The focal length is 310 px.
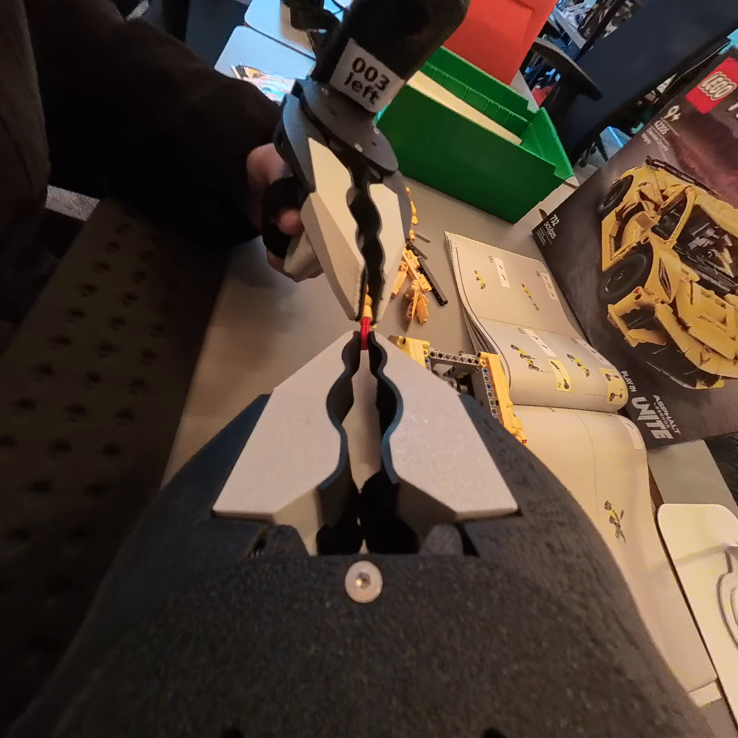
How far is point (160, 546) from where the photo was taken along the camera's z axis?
5.8cm

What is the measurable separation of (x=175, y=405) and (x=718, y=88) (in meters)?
0.635

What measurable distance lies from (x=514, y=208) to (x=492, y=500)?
57.1 centimetres

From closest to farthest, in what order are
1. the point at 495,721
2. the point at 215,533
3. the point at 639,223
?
the point at 495,721, the point at 215,533, the point at 639,223

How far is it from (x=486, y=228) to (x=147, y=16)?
870 millimetres

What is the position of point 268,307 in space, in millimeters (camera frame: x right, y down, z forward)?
(-93, -57, 284)

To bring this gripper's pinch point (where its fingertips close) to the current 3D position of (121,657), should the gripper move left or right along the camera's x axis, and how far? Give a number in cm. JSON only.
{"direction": "left", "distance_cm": 3.3}

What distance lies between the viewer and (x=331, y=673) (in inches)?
1.61

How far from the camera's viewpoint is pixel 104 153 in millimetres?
240

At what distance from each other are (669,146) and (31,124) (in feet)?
2.009

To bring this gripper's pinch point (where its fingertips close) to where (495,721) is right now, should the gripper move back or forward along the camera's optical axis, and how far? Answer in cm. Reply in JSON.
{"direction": "back", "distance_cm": 11.5}

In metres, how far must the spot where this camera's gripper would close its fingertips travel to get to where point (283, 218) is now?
0.085

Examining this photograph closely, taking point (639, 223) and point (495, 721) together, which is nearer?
point (495, 721)

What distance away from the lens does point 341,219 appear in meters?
0.154

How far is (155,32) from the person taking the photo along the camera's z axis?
0.220 meters

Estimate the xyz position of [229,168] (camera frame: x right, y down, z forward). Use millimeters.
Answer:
(-104, -150, 231)

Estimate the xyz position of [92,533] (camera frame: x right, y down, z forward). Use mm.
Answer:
(-145, 86, 162)

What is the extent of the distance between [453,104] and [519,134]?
155 mm

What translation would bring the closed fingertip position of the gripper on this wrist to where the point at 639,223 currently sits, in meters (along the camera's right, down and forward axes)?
(0.353, -0.175, 0.252)

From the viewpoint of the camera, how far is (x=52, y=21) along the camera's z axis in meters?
0.200

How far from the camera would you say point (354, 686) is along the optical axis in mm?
40

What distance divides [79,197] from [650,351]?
649 mm

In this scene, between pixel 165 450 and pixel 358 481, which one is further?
pixel 358 481

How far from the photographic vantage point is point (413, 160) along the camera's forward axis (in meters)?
0.452

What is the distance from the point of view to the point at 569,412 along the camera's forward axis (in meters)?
0.342

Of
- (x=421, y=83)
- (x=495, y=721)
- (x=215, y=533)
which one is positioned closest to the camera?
(x=495, y=721)

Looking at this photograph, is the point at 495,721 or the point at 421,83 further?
the point at 421,83
